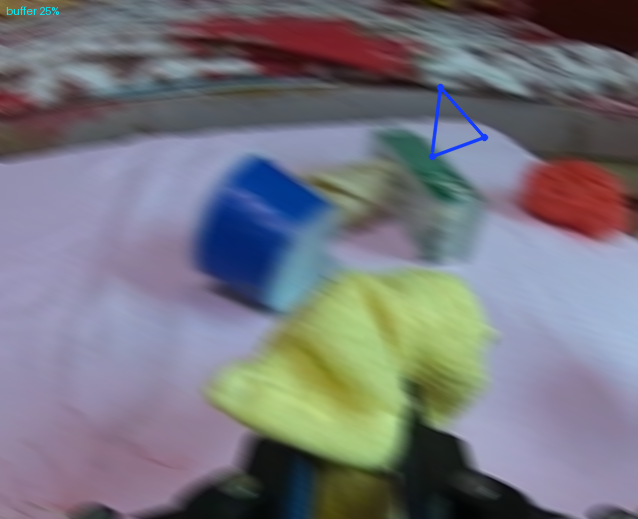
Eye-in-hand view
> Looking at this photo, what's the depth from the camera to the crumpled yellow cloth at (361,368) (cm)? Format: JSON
{"estimate_cm": 9.2}
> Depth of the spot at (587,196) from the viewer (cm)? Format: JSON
{"estimate_cm": 36.3}
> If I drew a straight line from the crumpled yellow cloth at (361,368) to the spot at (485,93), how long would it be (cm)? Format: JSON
{"estimate_cm": 64.1}
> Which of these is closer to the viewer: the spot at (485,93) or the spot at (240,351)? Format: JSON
{"estimate": "spot at (240,351)"}
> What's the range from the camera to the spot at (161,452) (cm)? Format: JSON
{"estimate_cm": 19.7}
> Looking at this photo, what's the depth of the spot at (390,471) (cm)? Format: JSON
{"estimate_cm": 9.2}
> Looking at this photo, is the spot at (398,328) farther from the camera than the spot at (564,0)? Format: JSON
{"estimate": false}
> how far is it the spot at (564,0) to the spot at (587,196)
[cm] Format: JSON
{"estimate_cm": 116.9}
